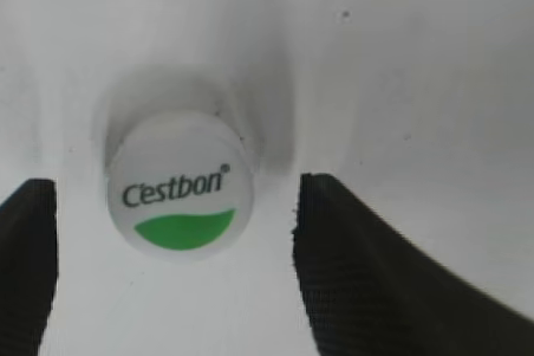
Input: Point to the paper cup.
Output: not in the image
Input: Give the pixel coordinates of the cap.
Output: <178, 182>
